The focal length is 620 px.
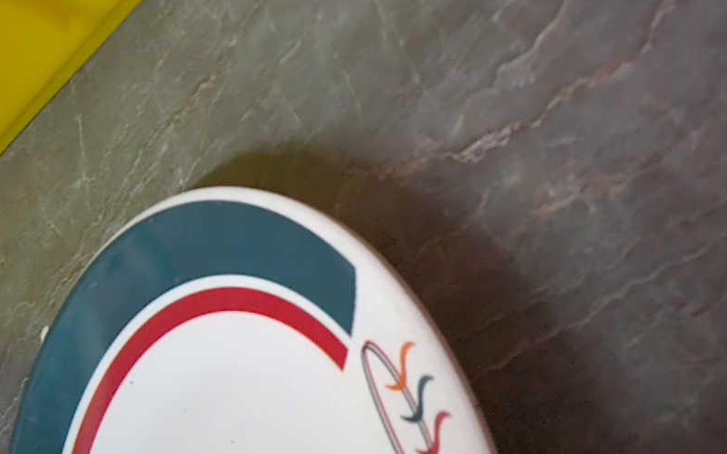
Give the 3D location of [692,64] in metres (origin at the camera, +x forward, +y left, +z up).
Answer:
(0.101, -0.056, 0.026)

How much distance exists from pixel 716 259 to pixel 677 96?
1.10 inches

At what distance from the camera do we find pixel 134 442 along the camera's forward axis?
0.578 feet

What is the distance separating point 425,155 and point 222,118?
0.072m

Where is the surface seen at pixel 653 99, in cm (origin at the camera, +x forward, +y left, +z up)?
(10.5, -5.1, 2.1)

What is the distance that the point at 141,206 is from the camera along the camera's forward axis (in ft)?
0.687

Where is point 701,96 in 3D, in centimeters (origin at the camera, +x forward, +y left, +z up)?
(9.9, -5.7, 2.1)

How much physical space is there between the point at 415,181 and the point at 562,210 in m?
0.036

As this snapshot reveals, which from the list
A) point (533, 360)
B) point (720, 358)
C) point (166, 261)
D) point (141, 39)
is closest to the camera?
point (720, 358)

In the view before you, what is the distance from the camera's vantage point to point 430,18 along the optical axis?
0.472 ft

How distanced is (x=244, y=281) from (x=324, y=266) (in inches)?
1.16

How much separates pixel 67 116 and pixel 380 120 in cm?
14.1

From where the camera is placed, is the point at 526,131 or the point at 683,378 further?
the point at 526,131

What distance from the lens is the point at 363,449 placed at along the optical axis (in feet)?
0.399

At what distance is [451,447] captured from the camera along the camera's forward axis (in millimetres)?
97

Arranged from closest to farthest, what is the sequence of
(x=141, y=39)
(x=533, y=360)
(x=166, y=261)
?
(x=533, y=360) < (x=166, y=261) < (x=141, y=39)

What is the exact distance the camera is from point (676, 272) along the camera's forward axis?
0.096 metres

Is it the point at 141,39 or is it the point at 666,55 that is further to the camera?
the point at 141,39

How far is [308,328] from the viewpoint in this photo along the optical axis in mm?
134

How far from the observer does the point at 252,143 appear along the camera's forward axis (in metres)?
0.179

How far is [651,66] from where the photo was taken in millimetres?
106

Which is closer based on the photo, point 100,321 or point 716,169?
point 716,169

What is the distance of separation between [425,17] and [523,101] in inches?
1.31
